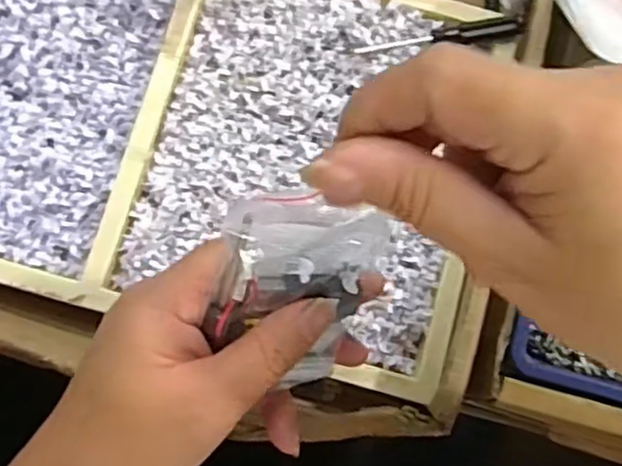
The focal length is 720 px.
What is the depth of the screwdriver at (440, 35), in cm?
35.5
